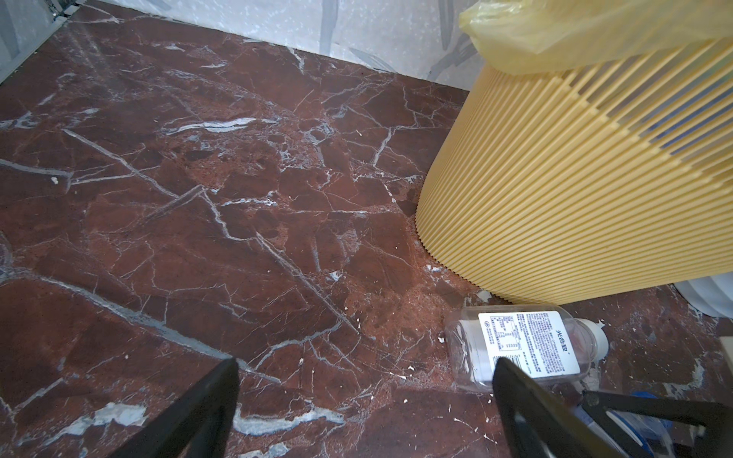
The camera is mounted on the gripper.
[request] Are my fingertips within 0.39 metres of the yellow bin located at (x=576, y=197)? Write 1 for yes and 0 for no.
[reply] 1
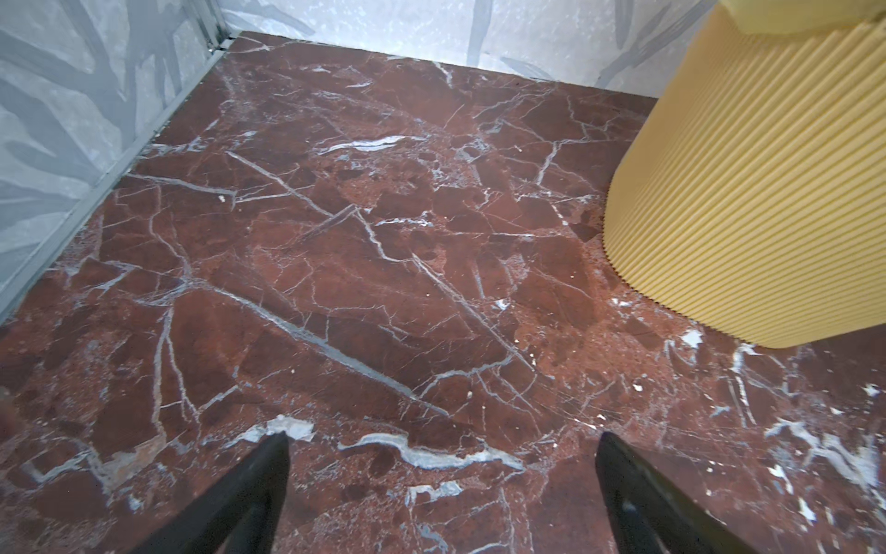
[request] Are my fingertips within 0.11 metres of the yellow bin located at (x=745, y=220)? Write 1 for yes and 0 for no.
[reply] 0
